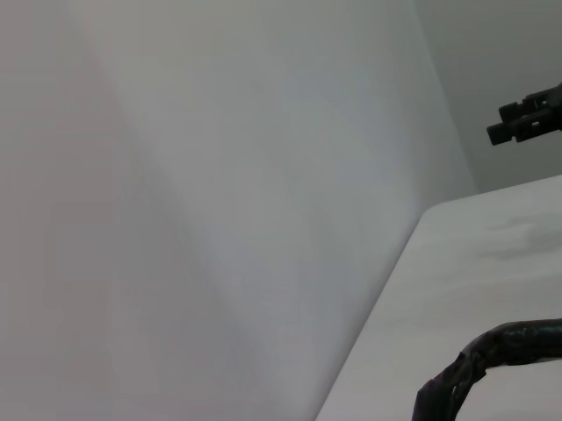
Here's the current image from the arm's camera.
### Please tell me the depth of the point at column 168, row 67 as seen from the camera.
15.5in.

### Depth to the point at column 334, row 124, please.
23.5in.

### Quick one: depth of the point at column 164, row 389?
13.2in.

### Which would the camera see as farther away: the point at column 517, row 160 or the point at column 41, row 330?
The point at column 517, row 160.

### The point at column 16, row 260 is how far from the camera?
10.9in.

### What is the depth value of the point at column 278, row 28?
21.2in.

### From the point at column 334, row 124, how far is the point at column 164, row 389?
14.2in.

